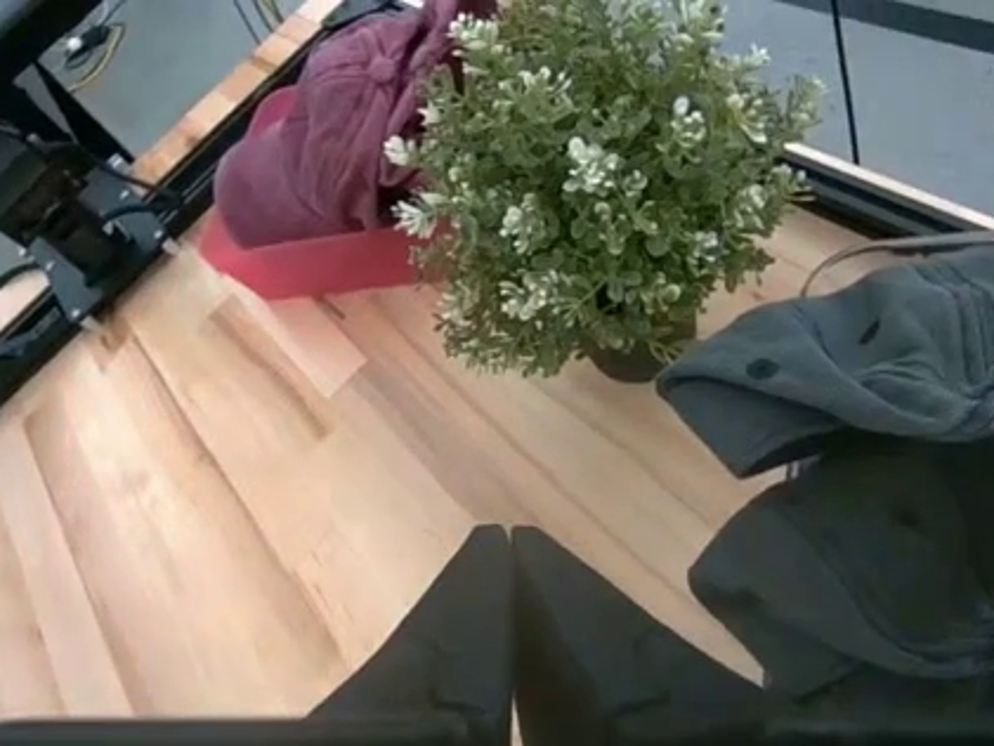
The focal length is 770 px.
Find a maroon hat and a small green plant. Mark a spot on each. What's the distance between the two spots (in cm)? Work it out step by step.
Maroon hat: pixel (305, 178), depth ≈ 53.1 cm
Small green plant: pixel (610, 185), depth ≈ 28.8 cm
Difference across the image ≈ 17.7 cm
Depth difference = 53.1 - 28.8 = 24.3 cm
Total distance = √(difference across the image² + depth difference²) = √(17.7² + 24.3²) = 30.1 cm
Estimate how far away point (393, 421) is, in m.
0.53
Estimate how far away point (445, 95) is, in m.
0.34
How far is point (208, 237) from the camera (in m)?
0.62
